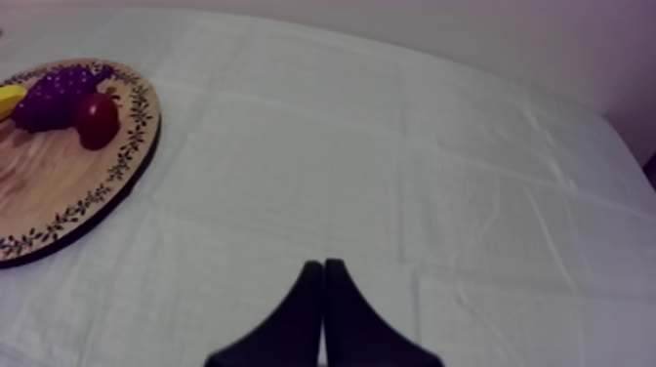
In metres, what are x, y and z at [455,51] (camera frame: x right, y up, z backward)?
(0.204, 0.235, -0.615)

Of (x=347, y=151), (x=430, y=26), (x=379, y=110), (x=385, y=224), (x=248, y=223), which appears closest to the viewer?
(x=248, y=223)

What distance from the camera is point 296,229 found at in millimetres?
319

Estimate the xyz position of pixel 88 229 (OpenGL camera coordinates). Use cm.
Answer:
(-20.2, -3.6, -25.6)

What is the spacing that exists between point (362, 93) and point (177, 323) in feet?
1.179

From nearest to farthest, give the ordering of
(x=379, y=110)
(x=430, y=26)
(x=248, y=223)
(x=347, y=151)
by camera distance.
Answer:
1. (x=248, y=223)
2. (x=347, y=151)
3. (x=379, y=110)
4. (x=430, y=26)

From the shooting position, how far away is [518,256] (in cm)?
36.5

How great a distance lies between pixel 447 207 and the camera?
385 millimetres

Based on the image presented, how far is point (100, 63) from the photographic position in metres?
0.386

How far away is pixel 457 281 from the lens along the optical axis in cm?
32.8

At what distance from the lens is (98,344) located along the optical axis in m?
0.206

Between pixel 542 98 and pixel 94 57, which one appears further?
pixel 542 98

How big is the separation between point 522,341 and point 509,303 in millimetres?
41

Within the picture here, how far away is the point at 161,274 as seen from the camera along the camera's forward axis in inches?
10.09

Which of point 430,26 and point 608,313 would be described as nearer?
point 608,313

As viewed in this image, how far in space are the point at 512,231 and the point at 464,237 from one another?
0.071 m

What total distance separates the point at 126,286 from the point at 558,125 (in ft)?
2.190

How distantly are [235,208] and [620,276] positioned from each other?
46.8 centimetres

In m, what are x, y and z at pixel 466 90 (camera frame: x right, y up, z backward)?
(0.202, 0.151, -0.567)

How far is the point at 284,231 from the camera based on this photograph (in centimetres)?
31.4

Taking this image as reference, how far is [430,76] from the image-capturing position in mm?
565

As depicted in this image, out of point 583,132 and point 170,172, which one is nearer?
point 170,172

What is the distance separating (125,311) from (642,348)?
53.4 centimetres
